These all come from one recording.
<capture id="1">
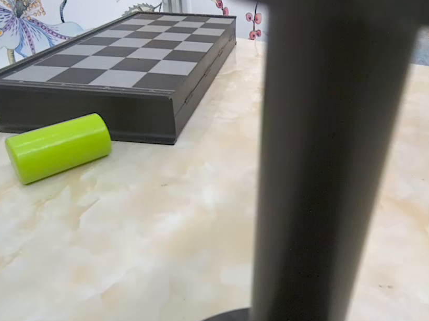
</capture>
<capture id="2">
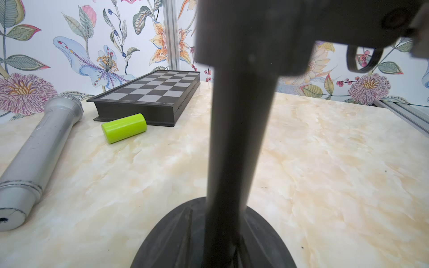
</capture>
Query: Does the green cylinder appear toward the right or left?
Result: Left.
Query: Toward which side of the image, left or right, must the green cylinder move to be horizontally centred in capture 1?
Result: Right.
